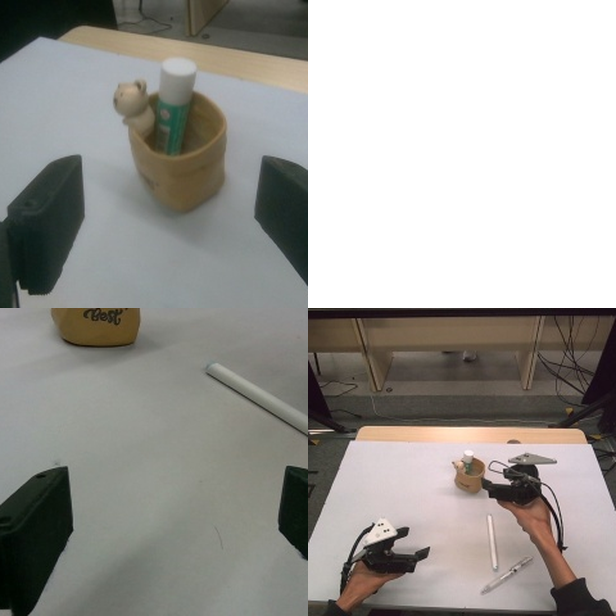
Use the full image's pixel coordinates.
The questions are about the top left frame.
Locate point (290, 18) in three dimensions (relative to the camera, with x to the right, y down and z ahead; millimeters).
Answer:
(848, -842, 1753)

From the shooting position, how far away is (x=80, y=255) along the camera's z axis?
0.231 meters

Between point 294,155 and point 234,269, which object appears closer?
point 234,269

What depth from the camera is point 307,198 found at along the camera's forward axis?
0.249ft

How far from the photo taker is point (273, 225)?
9.1cm

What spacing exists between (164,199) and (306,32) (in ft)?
5.915

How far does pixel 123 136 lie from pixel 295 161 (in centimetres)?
17.6

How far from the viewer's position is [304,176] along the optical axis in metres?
0.084

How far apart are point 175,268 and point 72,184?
156 millimetres

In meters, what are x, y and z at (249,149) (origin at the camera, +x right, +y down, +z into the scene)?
(0.094, -0.004, 0.279)

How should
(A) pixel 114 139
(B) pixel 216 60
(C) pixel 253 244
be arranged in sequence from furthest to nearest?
1. (B) pixel 216 60
2. (A) pixel 114 139
3. (C) pixel 253 244

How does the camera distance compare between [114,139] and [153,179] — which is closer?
[153,179]

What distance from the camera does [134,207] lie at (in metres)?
0.254

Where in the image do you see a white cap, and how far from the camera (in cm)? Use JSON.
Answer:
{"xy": [177, 80], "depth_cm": 19.4}

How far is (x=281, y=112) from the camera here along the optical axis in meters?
0.307

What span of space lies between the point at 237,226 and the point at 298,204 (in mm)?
158

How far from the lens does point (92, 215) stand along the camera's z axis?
0.835 ft

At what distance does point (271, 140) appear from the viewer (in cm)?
28.3
